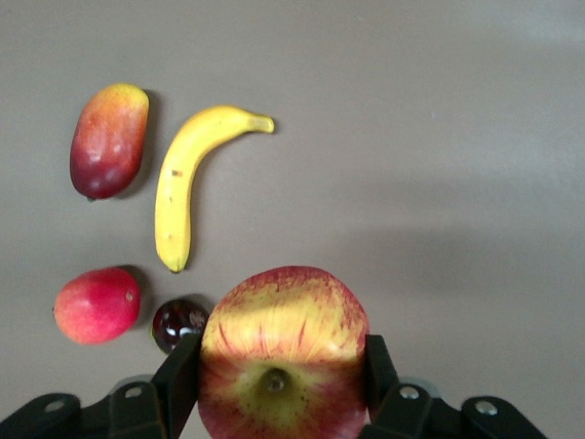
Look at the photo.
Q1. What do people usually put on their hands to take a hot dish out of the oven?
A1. oven mitts

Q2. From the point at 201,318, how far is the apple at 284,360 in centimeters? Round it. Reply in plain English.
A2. In the real scene, the point at 201,318 and the apple at 284,360 are separated by 30 centimeters, point to point.

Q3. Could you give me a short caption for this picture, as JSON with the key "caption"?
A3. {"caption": "Assorted fruit on a plain grey surface, seen from above a black gripper"}

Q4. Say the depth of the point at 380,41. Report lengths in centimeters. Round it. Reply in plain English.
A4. In camera coordinates, the point at 380,41 has a depth of 42 centimeters.

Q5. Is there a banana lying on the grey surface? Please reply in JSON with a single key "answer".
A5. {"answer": "yes"}

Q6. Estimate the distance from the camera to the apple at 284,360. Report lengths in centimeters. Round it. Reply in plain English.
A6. The depth of the apple at 284,360 is 13 centimeters.

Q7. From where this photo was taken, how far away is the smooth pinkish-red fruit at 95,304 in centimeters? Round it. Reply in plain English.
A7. In camera coordinates, the smooth pinkish-red fruit at 95,304 has a depth of 39 centimeters.

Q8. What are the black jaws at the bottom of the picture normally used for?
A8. gripping and holding objects

